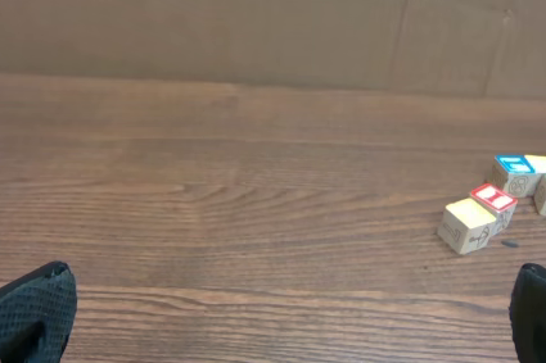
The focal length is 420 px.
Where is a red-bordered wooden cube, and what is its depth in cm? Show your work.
Pixel: (493, 199)
Edge pixels: (486, 184), (508, 223)
Apparent size = sqrt((508 - 486)**2 + (223 - 184)**2) = 45 px
True size ~ 3.7 cm
Distance = focal length * true size / apparent size = 420 * 3.7 / 45 = 34.5 cm
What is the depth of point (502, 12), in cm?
56.9
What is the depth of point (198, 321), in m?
0.272
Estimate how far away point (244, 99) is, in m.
0.572
